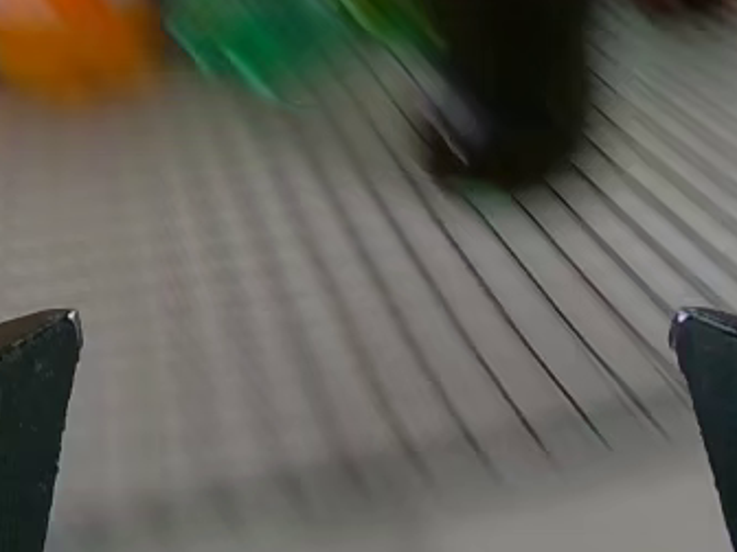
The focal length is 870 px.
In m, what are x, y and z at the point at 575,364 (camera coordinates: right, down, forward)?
(0.048, 0.021, 0.204)

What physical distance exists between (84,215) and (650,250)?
0.168 meters

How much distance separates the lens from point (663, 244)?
251 millimetres

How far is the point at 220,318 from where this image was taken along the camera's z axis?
22.0 centimetres

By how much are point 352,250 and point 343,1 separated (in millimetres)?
116

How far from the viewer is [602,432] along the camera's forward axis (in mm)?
184

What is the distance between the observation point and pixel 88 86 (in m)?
0.318

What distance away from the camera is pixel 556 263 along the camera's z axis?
242mm

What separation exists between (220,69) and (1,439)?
0.881ft

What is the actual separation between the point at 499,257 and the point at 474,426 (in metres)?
0.069

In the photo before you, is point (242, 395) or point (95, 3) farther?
point (95, 3)

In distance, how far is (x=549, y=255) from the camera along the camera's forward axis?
245mm

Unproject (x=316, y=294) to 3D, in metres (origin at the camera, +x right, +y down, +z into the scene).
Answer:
(-0.014, 0.005, 0.230)

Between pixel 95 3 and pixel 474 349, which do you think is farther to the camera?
pixel 95 3

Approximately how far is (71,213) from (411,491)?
0.152 metres

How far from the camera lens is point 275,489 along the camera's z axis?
0.172 m

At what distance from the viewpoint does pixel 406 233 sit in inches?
10.06

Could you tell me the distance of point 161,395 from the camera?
0.639 feet

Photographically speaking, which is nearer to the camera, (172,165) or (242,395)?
(242,395)

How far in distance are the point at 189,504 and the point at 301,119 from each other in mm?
185

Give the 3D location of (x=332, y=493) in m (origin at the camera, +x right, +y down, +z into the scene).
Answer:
(-0.007, 0.043, 0.171)
